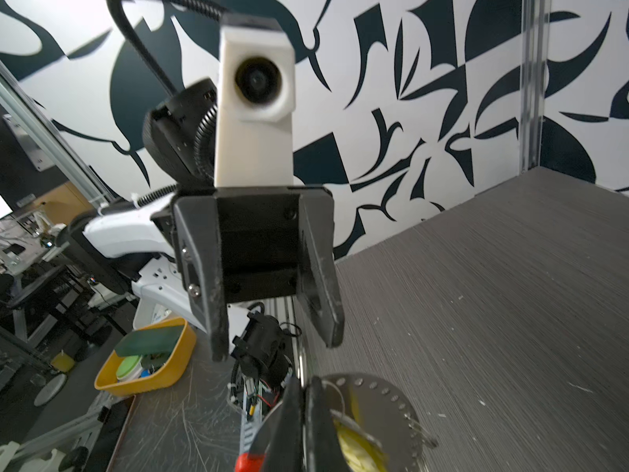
Estimate the extra distance from the camera to the spot at pixel (89, 48) compared with the spot at pixel (248, 162). A rough figure will do.
Answer: 34 cm
At what distance from the camera does the spot at pixel (86, 429) appear? A rough figure will do.
Answer: 60 cm
Kindly provide the distance between the spot at pixel (248, 162) and the spot at pixel (19, 181). A rough figure will do.
Answer: 73 cm
Along the viewing direction, how far away is the spot at pixel (84, 427)? A rough figure will do.
Answer: 60 cm
Compute the depth of the spot at pixel (554, 95) in camera coordinates. A rough figure will do.
Answer: 63 cm
How much distance separates the camera from the spot at pixel (166, 402)? A rough figure will do.
Answer: 58 cm
What is the depth value of the spot at pixel (19, 181)? A rough figure will do.
Answer: 55 cm
Calculate the distance from the spot at pixel (84, 427) to the spot at pixel (89, 48). A rough figure will do.
Answer: 78 cm
